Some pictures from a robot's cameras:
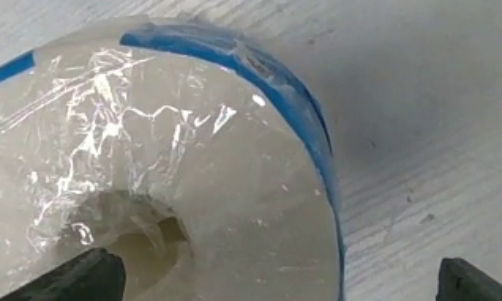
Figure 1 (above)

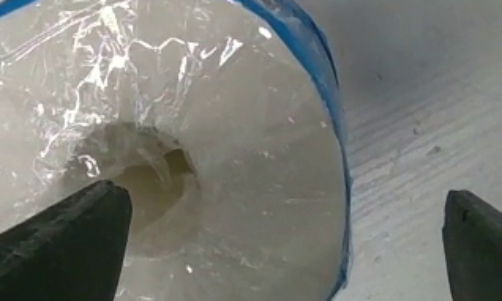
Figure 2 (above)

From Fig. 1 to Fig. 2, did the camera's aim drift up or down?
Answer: down
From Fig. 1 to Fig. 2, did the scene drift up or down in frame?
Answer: up
